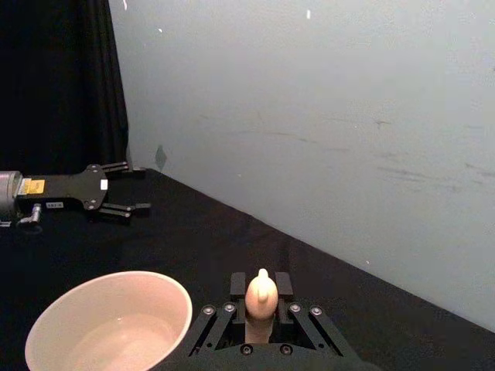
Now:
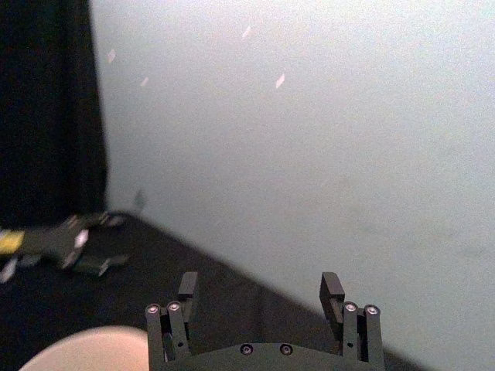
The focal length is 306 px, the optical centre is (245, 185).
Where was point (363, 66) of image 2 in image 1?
out of view
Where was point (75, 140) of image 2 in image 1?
[94, 97]
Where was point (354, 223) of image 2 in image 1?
[383, 168]
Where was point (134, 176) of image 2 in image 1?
[154, 132]
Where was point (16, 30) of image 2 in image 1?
out of view
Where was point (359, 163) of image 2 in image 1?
[391, 101]
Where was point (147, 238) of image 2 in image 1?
[167, 192]
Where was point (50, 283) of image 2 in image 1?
[76, 229]
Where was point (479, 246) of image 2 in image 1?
out of view
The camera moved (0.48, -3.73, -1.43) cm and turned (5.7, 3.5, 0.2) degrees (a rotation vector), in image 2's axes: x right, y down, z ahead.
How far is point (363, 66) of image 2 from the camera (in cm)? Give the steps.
Same point in image 1: out of view, so can't triangulate
Depth by eye ≈ 39.3 cm
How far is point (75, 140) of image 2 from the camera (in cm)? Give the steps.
Same point in image 1: (94, 97)
Lens distortion: small
With the camera's turn undone = (94, 97) rotated by (-5.7, -3.5, -0.2) degrees = (74, 127)
Shift in y = 127 - 140 = -13 px
Pixels from centre = 127 - 185 = -58 px
Depth = (focal length · move down - pixels from centre · move ahead) / shift = (306 · (-3.73) - (-58) · (-1.43)) / (-13) = (-1141.38 - 82.94) / (-13) = -1224.32 / (-13) = 94.2 cm
